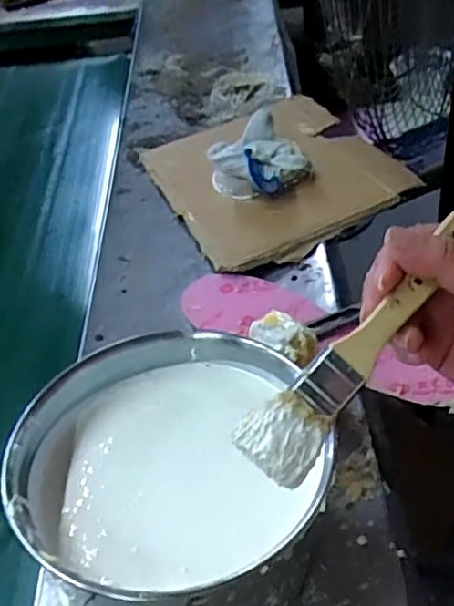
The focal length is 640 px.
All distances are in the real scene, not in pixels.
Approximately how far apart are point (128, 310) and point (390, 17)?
0.840m

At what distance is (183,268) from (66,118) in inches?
19.46

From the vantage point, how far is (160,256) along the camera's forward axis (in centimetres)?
67.0

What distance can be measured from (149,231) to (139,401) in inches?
12.69

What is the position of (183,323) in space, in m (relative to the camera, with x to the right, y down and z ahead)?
(-0.039, 0.019, 0.595)

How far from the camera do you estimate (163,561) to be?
32.7cm

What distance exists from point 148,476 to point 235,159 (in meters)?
0.405

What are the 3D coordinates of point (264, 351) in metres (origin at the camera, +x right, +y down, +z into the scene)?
(0.024, 0.031, 0.402)

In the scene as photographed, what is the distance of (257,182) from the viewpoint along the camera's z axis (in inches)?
26.45

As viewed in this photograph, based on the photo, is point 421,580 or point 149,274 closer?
point 149,274

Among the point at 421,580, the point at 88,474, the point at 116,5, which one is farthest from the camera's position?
the point at 116,5

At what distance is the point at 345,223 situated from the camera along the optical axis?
2.132 feet

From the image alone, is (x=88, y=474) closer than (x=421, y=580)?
Yes

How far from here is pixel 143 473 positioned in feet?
1.212

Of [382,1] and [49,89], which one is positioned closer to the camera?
[382,1]

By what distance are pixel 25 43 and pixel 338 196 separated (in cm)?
106.2

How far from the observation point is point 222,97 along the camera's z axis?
951 millimetres

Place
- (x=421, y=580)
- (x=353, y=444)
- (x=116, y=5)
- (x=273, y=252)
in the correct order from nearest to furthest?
1. (x=353, y=444)
2. (x=273, y=252)
3. (x=421, y=580)
4. (x=116, y=5)

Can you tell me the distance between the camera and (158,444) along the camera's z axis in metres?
0.383

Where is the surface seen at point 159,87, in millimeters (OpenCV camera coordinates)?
(-100, -322, 996)

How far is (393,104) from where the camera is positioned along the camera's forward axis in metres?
1.502

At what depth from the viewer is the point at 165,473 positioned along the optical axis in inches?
14.52

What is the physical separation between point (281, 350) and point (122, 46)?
3.689 feet
